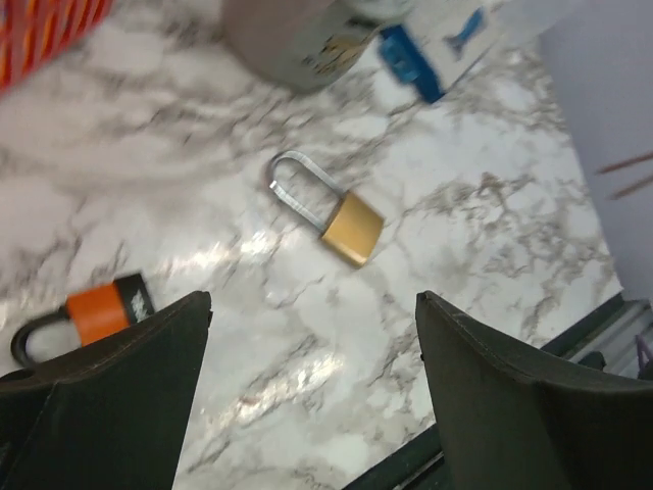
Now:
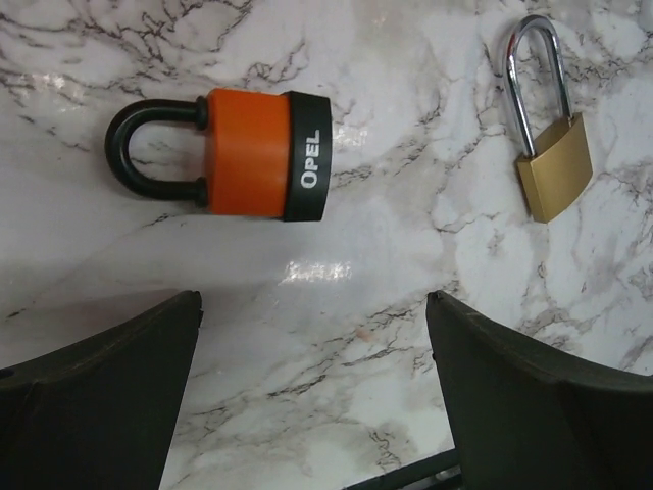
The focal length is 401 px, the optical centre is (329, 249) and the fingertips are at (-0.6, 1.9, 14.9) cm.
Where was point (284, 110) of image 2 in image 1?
[113, 290]
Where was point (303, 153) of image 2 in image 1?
[132, 309]
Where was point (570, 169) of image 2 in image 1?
[360, 226]
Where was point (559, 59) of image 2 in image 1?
[313, 169]
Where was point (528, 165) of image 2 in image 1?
[326, 237]
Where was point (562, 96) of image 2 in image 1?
[328, 187]
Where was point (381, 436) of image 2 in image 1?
[302, 472]
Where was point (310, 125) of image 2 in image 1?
[132, 291]
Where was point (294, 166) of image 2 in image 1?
[130, 318]
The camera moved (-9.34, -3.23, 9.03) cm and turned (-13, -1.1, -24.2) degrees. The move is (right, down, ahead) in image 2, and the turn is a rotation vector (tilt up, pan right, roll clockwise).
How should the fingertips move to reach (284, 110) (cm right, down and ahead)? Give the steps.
In image 1: (113, 290)
Lens distortion: small
Without the rotation = (113, 290) rotated by (13, 1.1, 24.2) degrees = (138, 109)
Parallax in x = 138 - 284 = -146 px
Pixels from centre = 138 - 329 = -191 px
Depth = (focal length * move right - pixels from centre * move ahead) / parallax = (401 * (-9.34) - (-191) * 9.03) / (-146) = (-3745.34 - (-1724.73)) / (-146) = -2020.61 / (-146) = 13.8 cm
Right of the camera = (x - centre x) * depth / focal length = (284 - 329) * 13.8 / 401 = -1.5 cm
Down from the camera = (y - centre y) * depth / focal length = (110 - 249) * 13.8 / 401 = -4.8 cm
Offset = (right, down, depth) - fingertips = (-1.5, -4.8, 13.8) - (-0.6, 1.9, 14.9) = (-0.9, -6.7, -1.1) cm
If I closed now, would that point be between the fingertips? no
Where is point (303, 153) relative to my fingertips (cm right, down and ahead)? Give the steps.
In image 1: (132, 309)
Lens distortion: small
Without the rotation = (132, 309) rotated by (13, 1.1, 24.2) degrees = (150, 135)
Parallax in x = 150 - 303 = -153 px
Pixels from centre = 150 - 329 = -179 px
Depth = (focal length * move right - pixels from centre * move ahead) / parallax = (401 * (-9.34) - (-179) * 9.03) / (-153) = (-3745.34 - (-1616.37)) / (-153) = -2128.97 / (-153) = 13.9 cm
Right of the camera = (x - centre x) * depth / focal length = (303 - 329) * 13.9 / 401 = -0.9 cm
Down from the camera = (y - centre y) * depth / focal length = (153 - 249) * 13.9 / 401 = -3.3 cm
Offset = (right, down, depth) - fingertips = (-0.9, -3.3, 13.9) - (-0.6, 1.9, 14.9) = (-0.3, -5.2, -1.0) cm
If I closed now, would that point be between the fingertips? no
